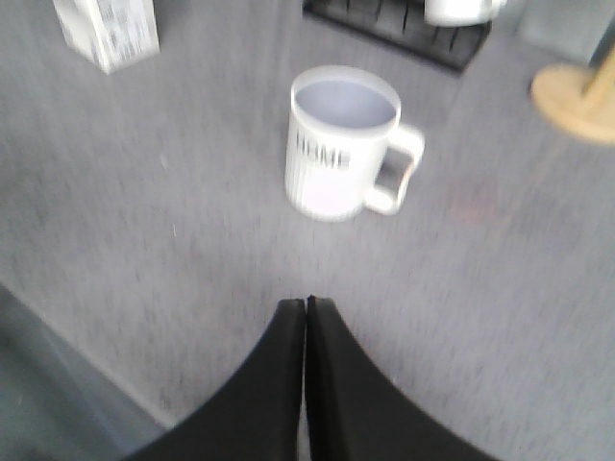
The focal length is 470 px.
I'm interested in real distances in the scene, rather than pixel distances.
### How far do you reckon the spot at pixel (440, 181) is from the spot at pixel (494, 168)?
6.7 cm

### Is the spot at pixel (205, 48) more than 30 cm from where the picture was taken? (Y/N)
Y

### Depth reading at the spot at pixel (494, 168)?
47.3 cm

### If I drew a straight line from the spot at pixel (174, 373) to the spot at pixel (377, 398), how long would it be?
25.5 cm

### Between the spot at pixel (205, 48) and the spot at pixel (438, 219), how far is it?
32.3 cm

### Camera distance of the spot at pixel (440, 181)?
44.9 cm

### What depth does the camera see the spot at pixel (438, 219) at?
41.6 cm

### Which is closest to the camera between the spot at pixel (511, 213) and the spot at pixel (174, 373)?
The spot at pixel (174, 373)

